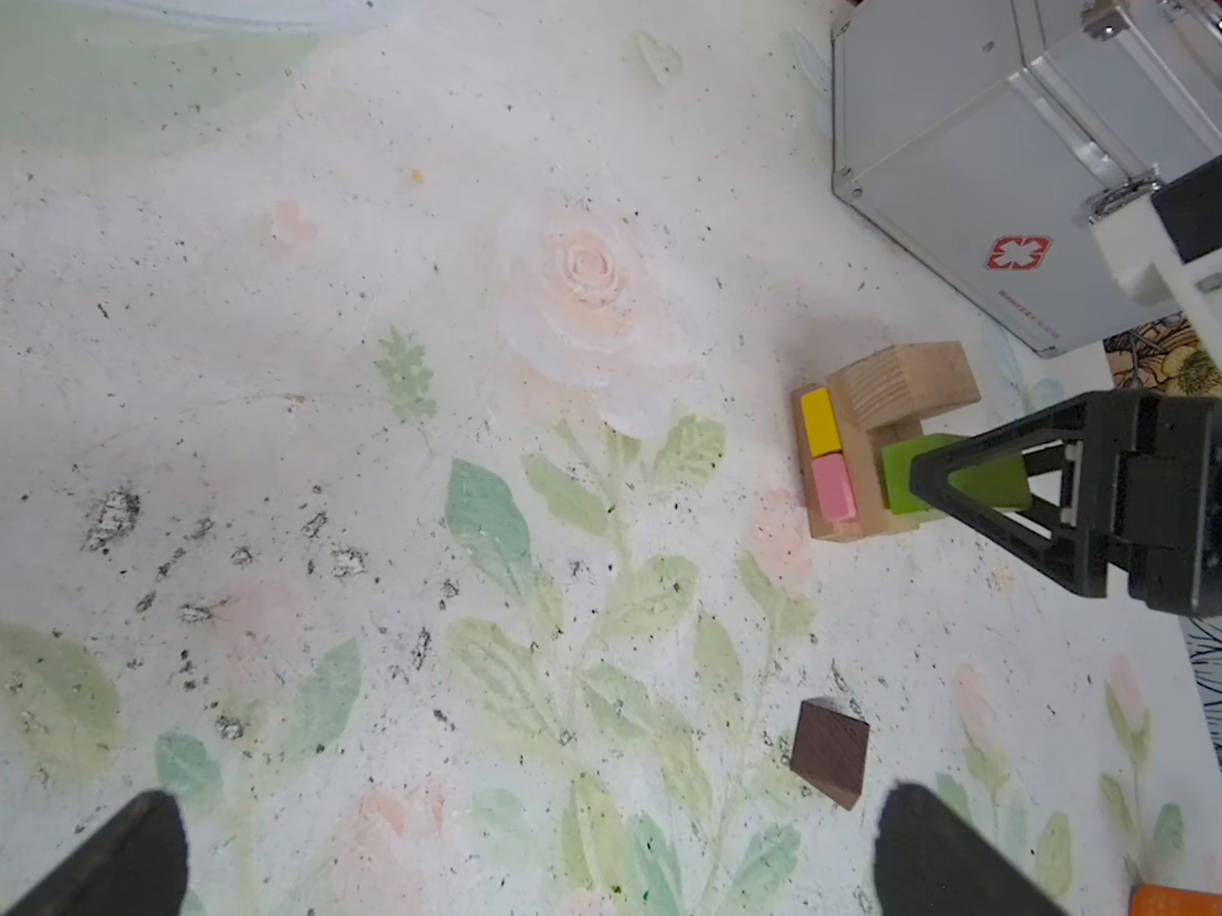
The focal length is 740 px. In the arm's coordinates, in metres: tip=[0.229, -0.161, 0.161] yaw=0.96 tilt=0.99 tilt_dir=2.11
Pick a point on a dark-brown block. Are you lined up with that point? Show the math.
Dark-brown block: pixel (830, 742)
Going straight down, the gripper lands at: (248, 795)
Error right in the picture ≈ 0.239 m
Error up in the picture ≈ 0.012 m
Picture right, in the arm's axes = (cos(yaw), sin(yaw)) = (cos(0.96), sin(0.96)) = (0.574, 0.819)
Picture up, in the arm's axes = (-sin(yaw), cos(yaw)) = (-0.819, 0.574)
Move = error right × picture right + error up × picture up = 0.239 × (0.574, 0.819) + 0.012 × (-0.819, 0.574) = (0.127, 0.203) m
New position = tip + move = (0.229, -0.161) + (0.127, 0.203) = (0.356, 0.042) m
Length of the move = √(0.127² + 0.203²) = 0.239 m
Lined up (within 0.02 m)? 0.239 ≥ 0.02, so no
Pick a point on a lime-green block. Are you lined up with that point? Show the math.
Lime-green block: pixel (999, 484)
Going straight down, the gripper lands at: (248, 795)
Error right in the picture ≈ 0.285 m
Error up in the picture ≈ 0.111 m
Picture right, in the arm's axes = (cos(yaw), sin(yaw)) = (cos(0.96), sin(0.96)) = (0.574, 0.819)
Picture up, in the arm's axes = (-sin(yaw), cos(yaw)) = (-0.819, 0.574)
Move = error right × picture right + error up × picture up = 0.285 × (0.574, 0.819) + 0.111 × (-0.819, 0.574) = (0.073, 0.297) m
New position = tip + move = (0.229, -0.161) + (0.073, 0.297) = (0.302, 0.136) m
Length of the move = √(0.073² + 0.297²) = 0.306 m
Lined up (within 0.02 m)? 0.306 ≥ 0.02, so no
